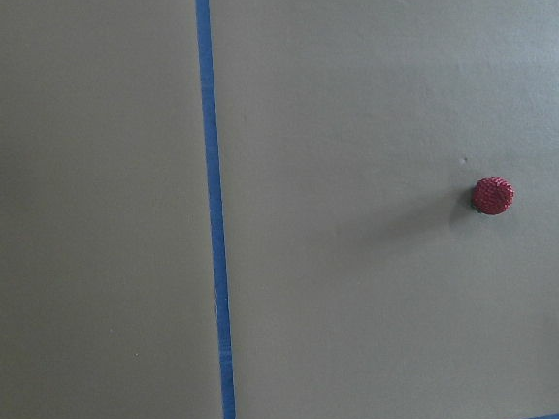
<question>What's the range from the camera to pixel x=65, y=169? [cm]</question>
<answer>Around 32.3 centimeters.</answer>
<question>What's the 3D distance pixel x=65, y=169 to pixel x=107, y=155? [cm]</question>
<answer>Approximately 3.1 centimeters.</answer>
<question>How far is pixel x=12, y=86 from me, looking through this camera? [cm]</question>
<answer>That's 31.4 centimeters.</answer>
